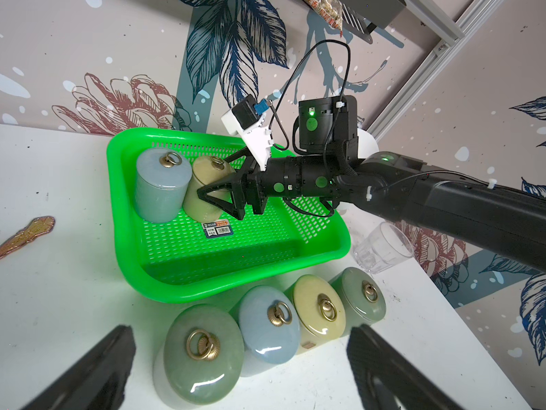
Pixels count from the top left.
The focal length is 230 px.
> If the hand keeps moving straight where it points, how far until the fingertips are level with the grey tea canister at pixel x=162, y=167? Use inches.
The grey tea canister at pixel x=162, y=167: 10.2 inches.
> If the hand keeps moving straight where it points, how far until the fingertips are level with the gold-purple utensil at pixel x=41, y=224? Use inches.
The gold-purple utensil at pixel x=41, y=224: 8.0 inches.
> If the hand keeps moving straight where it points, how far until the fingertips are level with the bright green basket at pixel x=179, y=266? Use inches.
The bright green basket at pixel x=179, y=266: 8.3 inches.
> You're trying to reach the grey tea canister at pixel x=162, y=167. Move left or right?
Left!
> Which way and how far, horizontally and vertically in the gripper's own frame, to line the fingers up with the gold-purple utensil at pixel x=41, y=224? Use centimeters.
The gripper should go 27.1 centimeters left and 7.8 centimeters down.
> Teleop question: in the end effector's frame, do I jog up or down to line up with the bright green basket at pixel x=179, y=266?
You'd move down.
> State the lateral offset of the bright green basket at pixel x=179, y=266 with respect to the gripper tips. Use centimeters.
I'd say 9.6 centimeters left.
